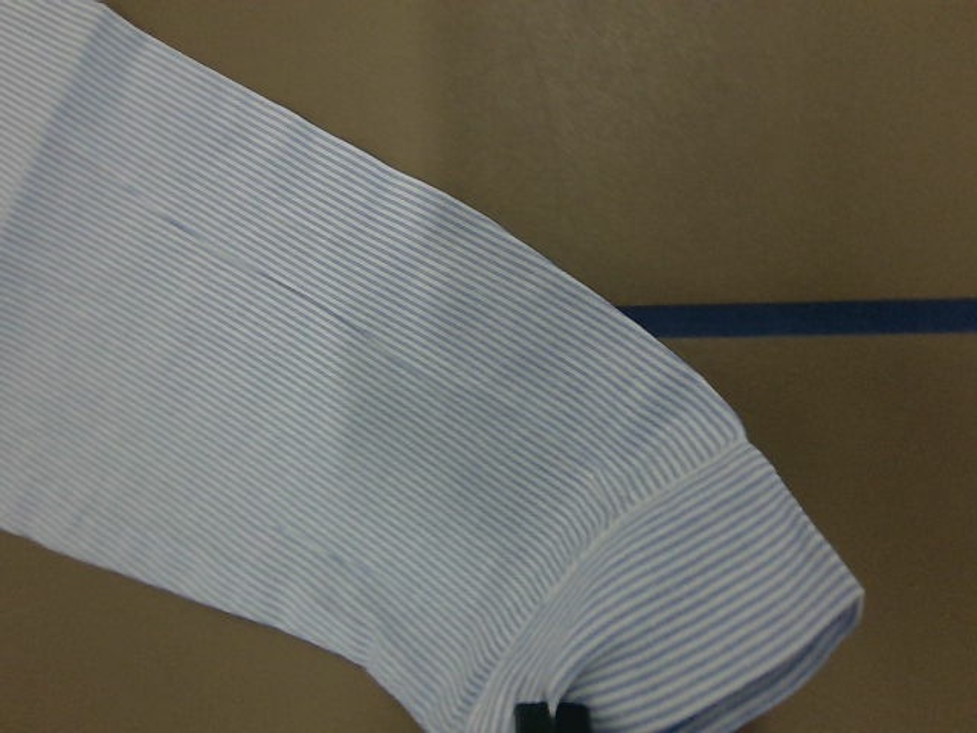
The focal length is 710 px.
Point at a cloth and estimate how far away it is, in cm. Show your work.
Position in the image: (307, 400)
Opposite edges: (259, 620), (481, 216)
Span in the image = √((481 - 259)² + (620 - 216)²) = 461 px
True span ≈ 14.4 cm
Distance from the camera = focal length × true span / span in the image = 710 × 14.4 / 461 = 22.2 cm
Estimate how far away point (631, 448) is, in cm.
20.4
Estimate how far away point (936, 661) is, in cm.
19.7
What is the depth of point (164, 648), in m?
0.225
